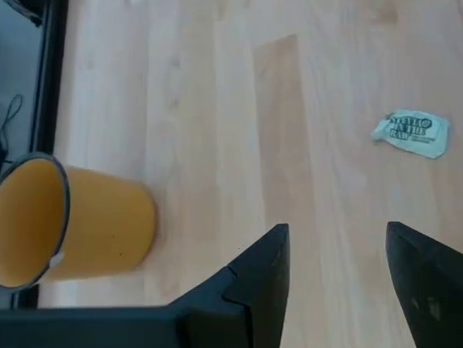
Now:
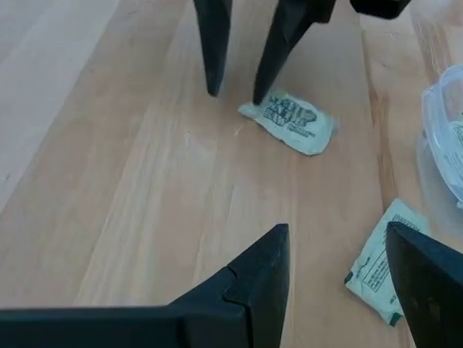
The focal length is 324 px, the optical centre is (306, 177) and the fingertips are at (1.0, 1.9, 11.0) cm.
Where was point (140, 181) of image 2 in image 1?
[327, 207]
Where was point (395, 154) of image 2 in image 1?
out of view
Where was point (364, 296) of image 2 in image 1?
out of view
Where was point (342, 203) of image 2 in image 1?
out of view
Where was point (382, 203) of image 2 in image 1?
out of view
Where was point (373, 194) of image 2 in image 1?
out of view
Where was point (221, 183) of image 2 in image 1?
[378, 196]
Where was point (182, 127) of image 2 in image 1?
[337, 161]
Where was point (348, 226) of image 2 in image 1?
out of view
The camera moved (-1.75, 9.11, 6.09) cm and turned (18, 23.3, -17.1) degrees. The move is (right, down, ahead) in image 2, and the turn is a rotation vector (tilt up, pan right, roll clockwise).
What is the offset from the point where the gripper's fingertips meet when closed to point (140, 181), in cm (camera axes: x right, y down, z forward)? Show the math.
In image 1: (327, 207)
Lens distortion: small
With the camera's turn undone = (327, 207) rotated by (-18, -23.3, 17.1) degrees = (158, 306)
Parallax in y = 306 − 181 = 125 px
Pixels from centre = 306 − 177 = 129 px
Depth = (focal length × move down − pixels from centre × move ahead) / parallax = (324 × 9.11 − 129 × 6.09) / 125 = (2951.64 − 785.61) / 125 = 2166.03 / 125 = 17.3 cm
Right of the camera = (x − centre x) × depth / focal length = (140 − 306) × 17.3 / 324 = -8.9 cm
Down from the camera = (y − centre y) × depth / focal length = (181 − 177) × 17.3 / 324 = 0.2 cm
From the fingertips = (right, down, depth) − fingertips = (-8.9, 0.2, 17.3) − (1.0, 1.9, 11.0) = (-9.9, -1.7, 6.3) cm
If I closed now, would that point be between the fingertips? no
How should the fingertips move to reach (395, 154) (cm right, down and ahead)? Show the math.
In image 1: out of view, so can't triangulate
Depth ≈ 19.9 cm
Right of the camera = (x − centre x) × depth / focal length = (395 − 306) × 19.9 / 324 = 5.5 cm
Down from the camera = (y − centre y) × depth / focal length = (154 − 177) × 19.9 / 324 = -1.4 cm
From the fingertips = (right, down, depth) − fingertips = (5.5, -1.4, 19.9) − (1.0, 1.9, 11.0) = (4.5, -3.3, 8.9) cm
If I closed now, would that point be between the fingertips? no
